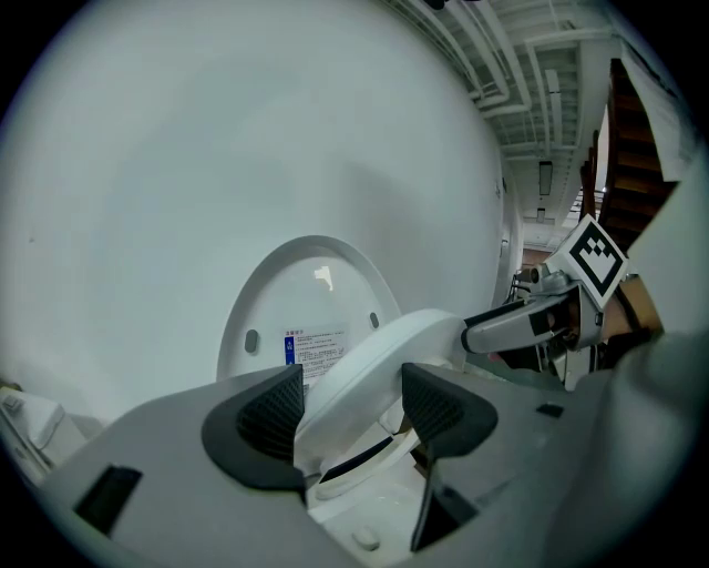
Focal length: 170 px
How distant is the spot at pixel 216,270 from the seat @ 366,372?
Approx. 32 cm.

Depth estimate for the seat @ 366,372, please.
Approx. 8 cm.

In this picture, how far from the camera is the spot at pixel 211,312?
Approx. 26 cm.

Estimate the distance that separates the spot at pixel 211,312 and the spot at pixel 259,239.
Approx. 17 cm.

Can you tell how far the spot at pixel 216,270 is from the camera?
Approx. 26 cm.

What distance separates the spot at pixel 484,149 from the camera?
Approx. 95 cm.

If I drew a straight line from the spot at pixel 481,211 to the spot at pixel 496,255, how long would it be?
Approx. 76 cm.

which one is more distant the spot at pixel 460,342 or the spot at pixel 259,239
The spot at pixel 259,239.

